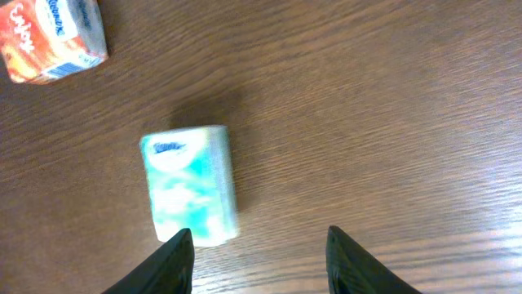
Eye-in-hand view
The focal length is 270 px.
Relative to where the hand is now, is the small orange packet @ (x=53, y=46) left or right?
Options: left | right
left
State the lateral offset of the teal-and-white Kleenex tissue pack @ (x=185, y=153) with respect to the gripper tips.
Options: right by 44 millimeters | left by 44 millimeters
left by 44 millimeters
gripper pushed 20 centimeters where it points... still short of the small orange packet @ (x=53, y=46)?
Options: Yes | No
No
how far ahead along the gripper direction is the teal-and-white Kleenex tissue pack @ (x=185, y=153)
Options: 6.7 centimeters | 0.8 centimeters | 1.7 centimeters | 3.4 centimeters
6.7 centimeters
